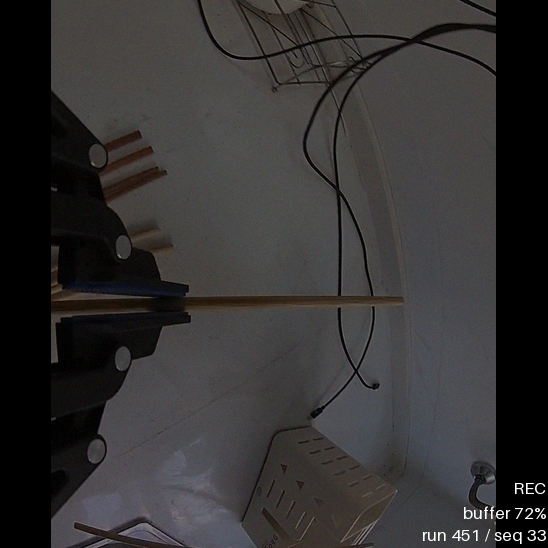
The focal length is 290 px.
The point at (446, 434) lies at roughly 0.429 meters from the camera.
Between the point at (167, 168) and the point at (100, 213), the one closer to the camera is the point at (100, 213).
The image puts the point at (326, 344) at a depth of 0.387 meters.
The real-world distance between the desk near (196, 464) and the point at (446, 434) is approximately 0.460 meters.
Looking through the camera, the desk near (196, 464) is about 0.301 meters away.
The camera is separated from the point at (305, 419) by 0.387 meters.
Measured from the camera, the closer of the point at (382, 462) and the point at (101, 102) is the point at (101, 102).
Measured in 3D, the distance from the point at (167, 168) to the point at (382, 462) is 0.749 meters.
